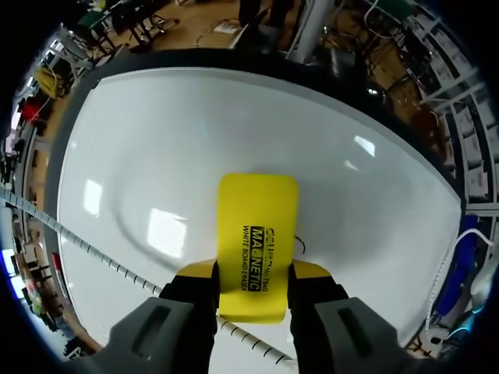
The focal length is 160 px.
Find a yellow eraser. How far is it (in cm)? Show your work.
Pixel: (257, 204)
Endpoints: (217, 246), (293, 251)
Apparent size = √((293 - 217)² + (251 - 246)²) = 76 px
Physical size ≈ 4.3 cm
Distance = focal length × physical size / apparent size = 160 × 4.3 / 76 = 9.1 cm
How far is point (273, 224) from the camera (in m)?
0.089
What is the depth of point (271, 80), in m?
0.142
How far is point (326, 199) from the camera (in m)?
0.138
